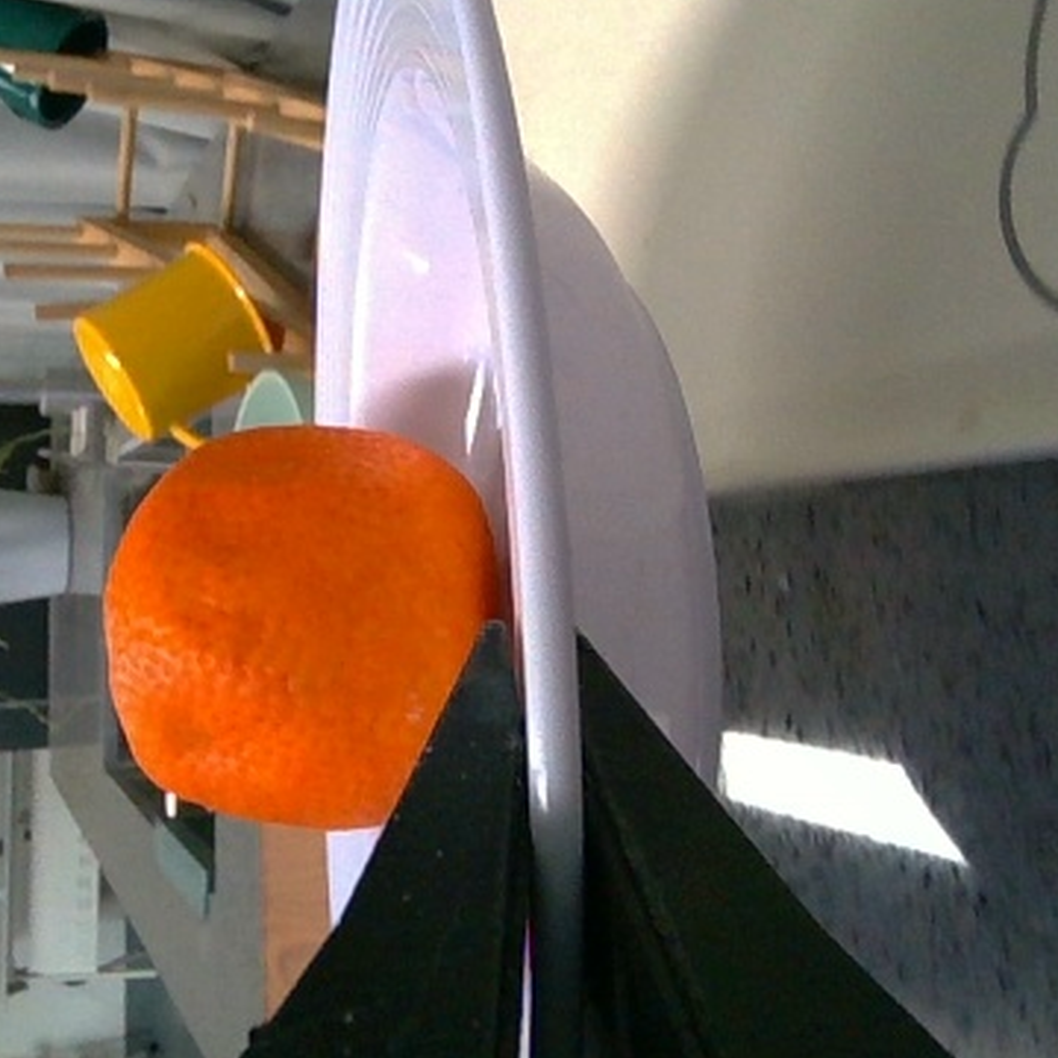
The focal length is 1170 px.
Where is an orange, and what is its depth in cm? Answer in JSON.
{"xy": [304, 571], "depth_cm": 15.0}
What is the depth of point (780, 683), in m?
0.248
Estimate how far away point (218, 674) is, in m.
0.147
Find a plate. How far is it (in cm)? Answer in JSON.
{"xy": [586, 424], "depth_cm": 12.4}
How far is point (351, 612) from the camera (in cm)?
14.9
